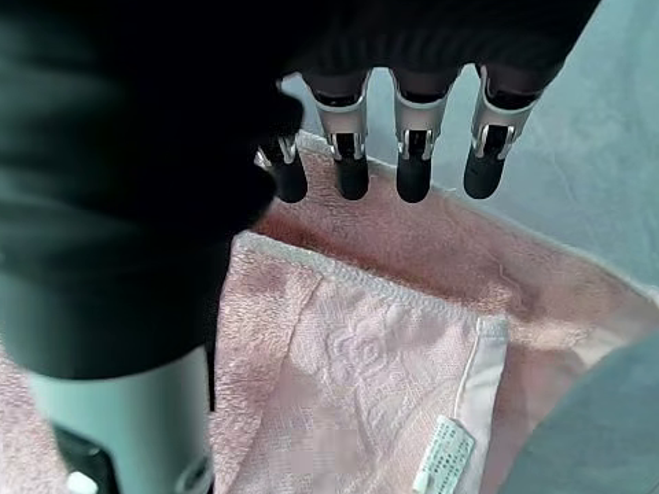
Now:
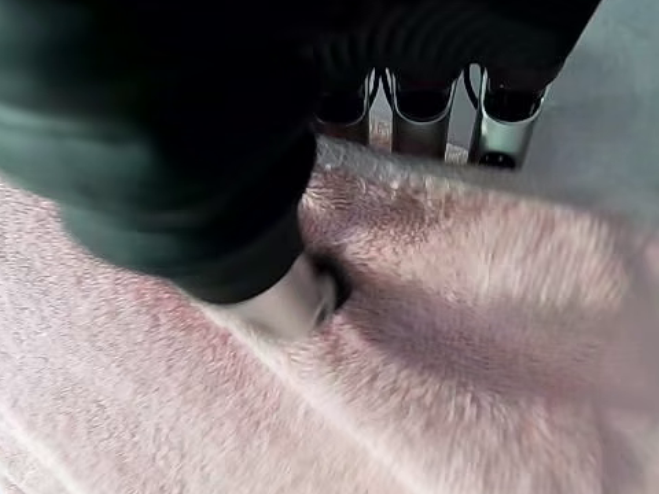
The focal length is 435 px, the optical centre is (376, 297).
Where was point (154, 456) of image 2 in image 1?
out of view
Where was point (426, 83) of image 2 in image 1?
on the gripper
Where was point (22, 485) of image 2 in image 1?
out of view
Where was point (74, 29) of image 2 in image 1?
on the gripper
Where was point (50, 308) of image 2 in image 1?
out of view
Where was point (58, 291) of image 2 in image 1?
out of view
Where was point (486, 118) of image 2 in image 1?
on the gripper
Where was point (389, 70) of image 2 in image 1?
on the gripper
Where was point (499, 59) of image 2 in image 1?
on the gripper
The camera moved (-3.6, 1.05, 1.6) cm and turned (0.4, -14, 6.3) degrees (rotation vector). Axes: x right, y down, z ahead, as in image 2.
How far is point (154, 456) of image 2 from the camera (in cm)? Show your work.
Match in image 1: out of view, so can't triangulate
Depth ≈ 11.0 cm
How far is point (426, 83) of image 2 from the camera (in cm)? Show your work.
Match in image 1: it moves with the camera, so can't triangulate
Depth ≈ 8.6 cm
